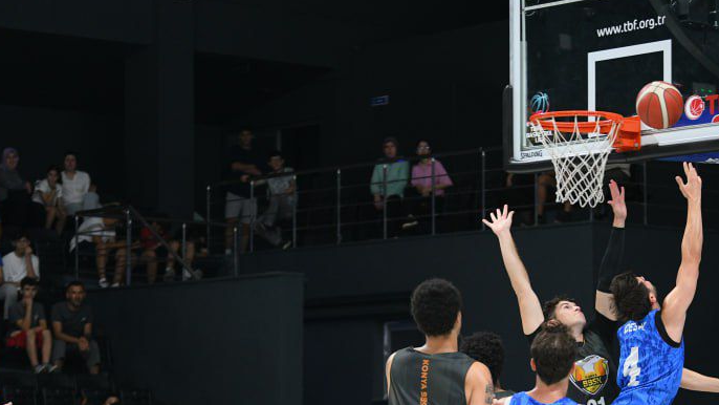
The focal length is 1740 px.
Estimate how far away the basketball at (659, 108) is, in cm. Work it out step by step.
Endpoints: (635, 106), (684, 105)
True span ≈ 31.5 cm
Apparent span = √((684 - 635)² + (106 - 105)²) = 49 px
Distance from the camera = focal length · true span / apparent span = 1740 · 31.5 / 49 = 1118.6 cm
